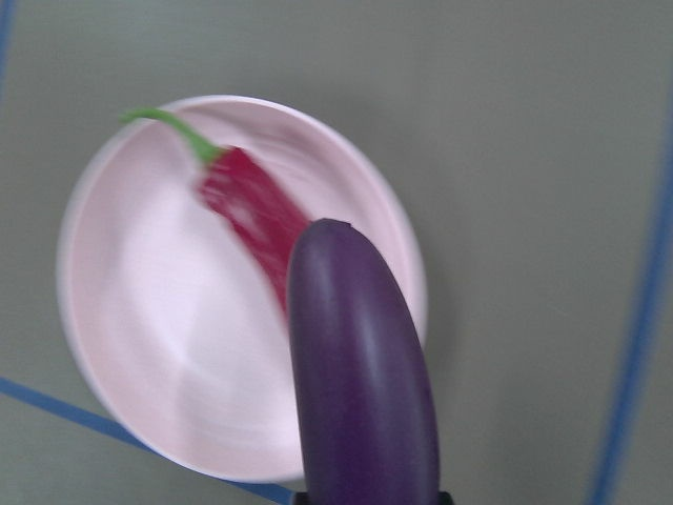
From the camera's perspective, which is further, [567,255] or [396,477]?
[567,255]

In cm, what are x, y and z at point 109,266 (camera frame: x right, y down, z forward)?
(-12.9, 0.7, 27.8)

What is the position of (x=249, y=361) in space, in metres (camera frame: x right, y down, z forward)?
(-0.050, 0.062, 0.282)

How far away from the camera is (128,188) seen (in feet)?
0.898

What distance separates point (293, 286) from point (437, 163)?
14.5 cm

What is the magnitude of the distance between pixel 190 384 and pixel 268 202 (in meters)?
0.111

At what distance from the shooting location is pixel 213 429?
26.8 centimetres

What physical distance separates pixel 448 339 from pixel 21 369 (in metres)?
0.276

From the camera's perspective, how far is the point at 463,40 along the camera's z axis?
25.8cm

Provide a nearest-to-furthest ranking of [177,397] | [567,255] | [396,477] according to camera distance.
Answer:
1. [396,477]
2. [567,255]
3. [177,397]

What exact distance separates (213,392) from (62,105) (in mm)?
207

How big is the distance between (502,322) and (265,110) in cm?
16.3

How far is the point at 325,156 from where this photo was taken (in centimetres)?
25.2

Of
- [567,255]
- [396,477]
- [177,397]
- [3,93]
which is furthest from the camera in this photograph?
[3,93]

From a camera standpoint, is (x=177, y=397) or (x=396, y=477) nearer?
(x=396, y=477)

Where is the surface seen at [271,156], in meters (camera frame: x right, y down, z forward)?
(-0.035, -0.053, 0.265)

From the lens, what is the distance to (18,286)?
1.052 ft

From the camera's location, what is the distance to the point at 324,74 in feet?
0.900

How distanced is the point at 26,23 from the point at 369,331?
0.331 meters

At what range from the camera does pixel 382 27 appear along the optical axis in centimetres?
26.7

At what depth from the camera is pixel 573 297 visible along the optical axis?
0.246 m

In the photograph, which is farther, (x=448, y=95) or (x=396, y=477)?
(x=448, y=95)

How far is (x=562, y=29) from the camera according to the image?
248mm
